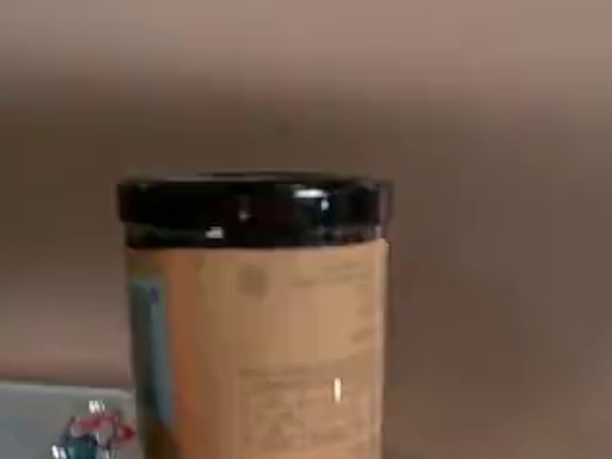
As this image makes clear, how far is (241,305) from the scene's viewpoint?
0.345ft

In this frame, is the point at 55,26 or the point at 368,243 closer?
the point at 368,243

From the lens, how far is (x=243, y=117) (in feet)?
1.286

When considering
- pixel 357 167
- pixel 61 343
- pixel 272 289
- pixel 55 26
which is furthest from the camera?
pixel 61 343

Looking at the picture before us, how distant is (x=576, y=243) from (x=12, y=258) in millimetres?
312

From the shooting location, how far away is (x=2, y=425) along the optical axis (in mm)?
391

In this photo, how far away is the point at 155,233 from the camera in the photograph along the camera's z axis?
108 millimetres

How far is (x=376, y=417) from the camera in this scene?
11.9cm

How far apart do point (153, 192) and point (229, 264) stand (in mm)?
15

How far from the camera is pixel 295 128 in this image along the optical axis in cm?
39.5

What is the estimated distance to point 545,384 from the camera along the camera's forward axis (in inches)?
17.85

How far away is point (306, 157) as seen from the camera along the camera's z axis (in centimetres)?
40.0

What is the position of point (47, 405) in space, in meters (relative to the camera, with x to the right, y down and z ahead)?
(-0.146, 0.099, 0.414)

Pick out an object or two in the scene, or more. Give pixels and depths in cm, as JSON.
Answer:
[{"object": "iodophor", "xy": [252, 384], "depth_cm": 10.6}]

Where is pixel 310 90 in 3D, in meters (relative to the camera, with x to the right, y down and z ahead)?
(0.002, -0.068, 0.389)

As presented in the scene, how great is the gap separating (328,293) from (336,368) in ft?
0.038

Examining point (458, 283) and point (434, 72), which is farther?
point (458, 283)

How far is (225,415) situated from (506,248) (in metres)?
0.339
